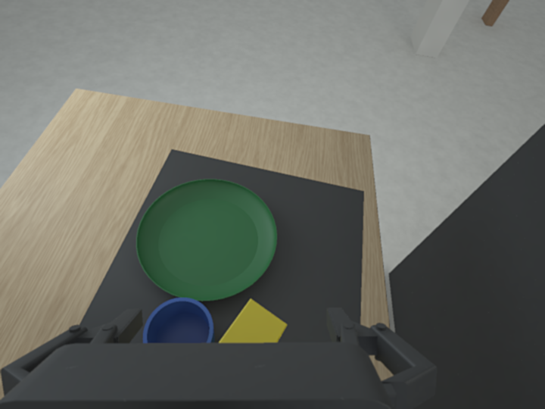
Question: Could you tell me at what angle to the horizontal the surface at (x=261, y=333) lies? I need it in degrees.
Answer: 0

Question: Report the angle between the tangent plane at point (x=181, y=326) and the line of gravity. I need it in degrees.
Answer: 90

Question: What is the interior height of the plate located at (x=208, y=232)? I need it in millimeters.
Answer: 19

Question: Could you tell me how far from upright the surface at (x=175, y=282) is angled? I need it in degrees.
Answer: 68

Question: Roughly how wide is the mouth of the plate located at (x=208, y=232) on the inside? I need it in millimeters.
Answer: 200

